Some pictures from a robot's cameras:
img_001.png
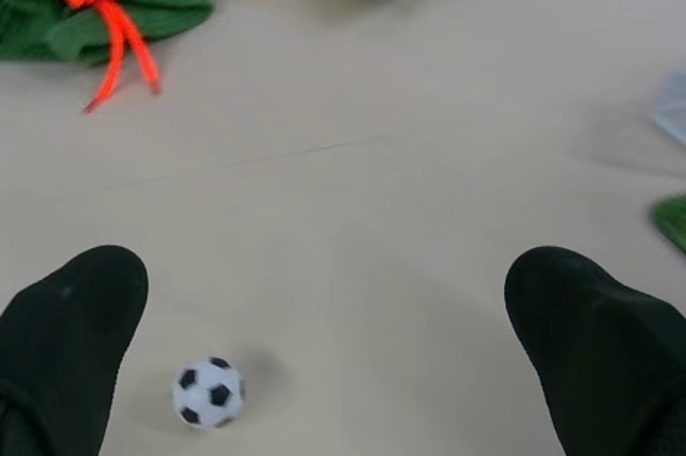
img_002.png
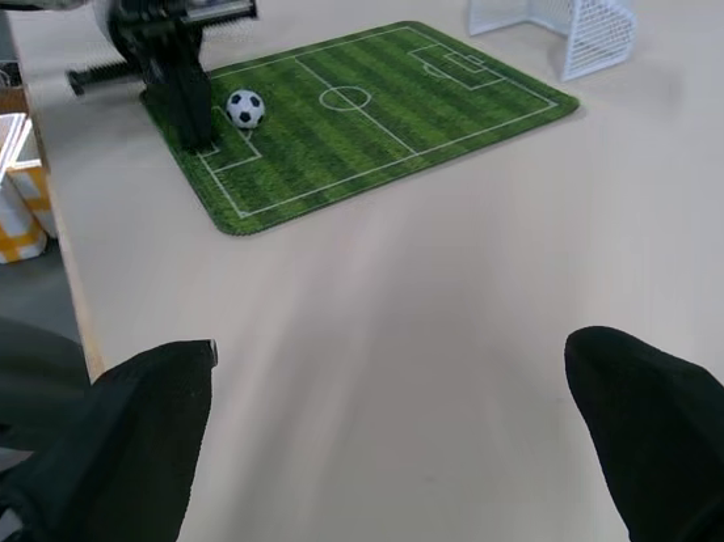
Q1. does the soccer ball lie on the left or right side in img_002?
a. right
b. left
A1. b. left

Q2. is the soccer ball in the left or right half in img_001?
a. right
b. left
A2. b. left

